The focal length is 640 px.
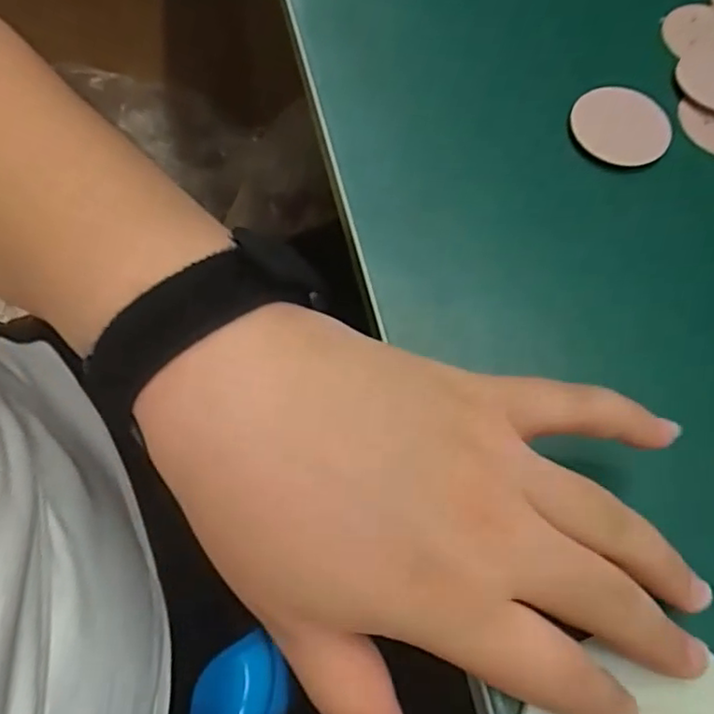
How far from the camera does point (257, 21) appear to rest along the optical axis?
31.62 inches

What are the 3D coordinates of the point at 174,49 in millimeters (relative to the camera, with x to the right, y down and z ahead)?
(-254, -428, 888)

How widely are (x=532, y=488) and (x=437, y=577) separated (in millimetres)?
38

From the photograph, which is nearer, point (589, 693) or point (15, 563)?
point (589, 693)

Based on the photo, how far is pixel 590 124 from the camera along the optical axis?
28.5cm

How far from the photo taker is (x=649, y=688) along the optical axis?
201 millimetres

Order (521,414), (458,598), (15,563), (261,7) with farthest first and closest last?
(261,7) → (15,563) → (521,414) → (458,598)

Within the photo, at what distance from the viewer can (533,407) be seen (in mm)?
190

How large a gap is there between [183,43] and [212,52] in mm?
40

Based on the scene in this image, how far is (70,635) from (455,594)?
189mm

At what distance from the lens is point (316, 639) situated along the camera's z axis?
0.170 metres

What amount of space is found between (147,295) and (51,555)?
0.528 ft

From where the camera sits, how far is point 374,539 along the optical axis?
162 millimetres

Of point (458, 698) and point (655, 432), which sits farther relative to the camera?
point (458, 698)

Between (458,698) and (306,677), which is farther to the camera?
(458,698)

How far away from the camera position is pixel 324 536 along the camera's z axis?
16.4 cm

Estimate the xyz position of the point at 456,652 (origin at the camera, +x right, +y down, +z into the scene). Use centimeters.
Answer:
(2.6, 7.6, 16.5)

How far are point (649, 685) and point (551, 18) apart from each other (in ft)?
2.576

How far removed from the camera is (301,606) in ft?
0.551

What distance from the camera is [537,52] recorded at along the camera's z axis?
82.5 cm

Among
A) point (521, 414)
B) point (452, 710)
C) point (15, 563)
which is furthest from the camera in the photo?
point (452, 710)

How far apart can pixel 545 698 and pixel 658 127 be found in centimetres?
23.5

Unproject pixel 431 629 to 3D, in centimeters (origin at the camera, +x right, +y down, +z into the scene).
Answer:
(1.9, 7.0, 16.4)
